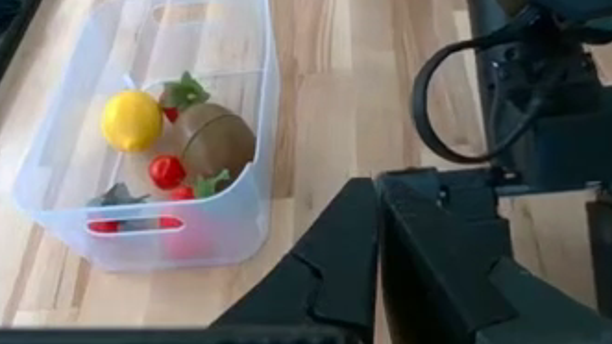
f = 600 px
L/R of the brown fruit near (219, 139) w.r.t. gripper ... left
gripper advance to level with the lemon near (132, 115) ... 29.5 centimetres
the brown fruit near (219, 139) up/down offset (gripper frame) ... down by 10.2 centimetres
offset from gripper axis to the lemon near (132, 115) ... left by 15.2 centimetres, down by 9.4 centimetres
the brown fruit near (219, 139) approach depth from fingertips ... 27.1 centimetres
